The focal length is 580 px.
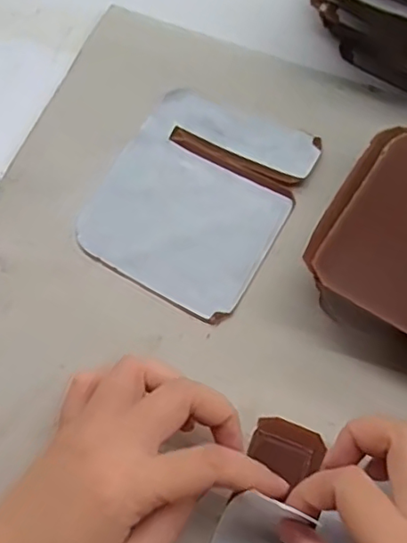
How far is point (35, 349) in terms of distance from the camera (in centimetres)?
32.9

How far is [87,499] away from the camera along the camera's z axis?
23.6cm

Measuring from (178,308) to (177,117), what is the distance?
0.12 metres

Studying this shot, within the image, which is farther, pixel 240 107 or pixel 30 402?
pixel 240 107

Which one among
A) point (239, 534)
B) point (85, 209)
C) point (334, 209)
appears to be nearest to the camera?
point (239, 534)

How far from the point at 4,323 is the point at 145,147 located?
0.13 meters

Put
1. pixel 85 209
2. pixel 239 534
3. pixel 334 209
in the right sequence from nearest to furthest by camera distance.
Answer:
pixel 239 534
pixel 334 209
pixel 85 209

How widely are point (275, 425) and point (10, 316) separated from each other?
161 mm

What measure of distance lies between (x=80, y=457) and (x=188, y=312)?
0.10 m

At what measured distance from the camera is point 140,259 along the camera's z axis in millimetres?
346

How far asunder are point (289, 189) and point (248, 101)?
2.69 inches

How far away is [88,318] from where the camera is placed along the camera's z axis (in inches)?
13.15

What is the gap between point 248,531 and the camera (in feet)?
0.93

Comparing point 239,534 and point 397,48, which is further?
point 397,48

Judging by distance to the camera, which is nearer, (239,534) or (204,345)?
(239,534)

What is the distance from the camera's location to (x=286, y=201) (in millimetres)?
348

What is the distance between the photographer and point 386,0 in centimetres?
32.0

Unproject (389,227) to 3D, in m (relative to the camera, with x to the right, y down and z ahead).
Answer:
(0.099, -0.023, 0.303)

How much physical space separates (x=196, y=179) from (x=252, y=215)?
0.04 meters

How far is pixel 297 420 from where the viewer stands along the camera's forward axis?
1.005 feet

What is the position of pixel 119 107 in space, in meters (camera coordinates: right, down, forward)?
(-0.052, -0.103, 0.372)

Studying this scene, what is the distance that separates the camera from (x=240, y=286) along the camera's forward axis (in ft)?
1.10

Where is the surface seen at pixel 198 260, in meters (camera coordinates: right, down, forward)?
(-0.003, -0.006, 0.341)
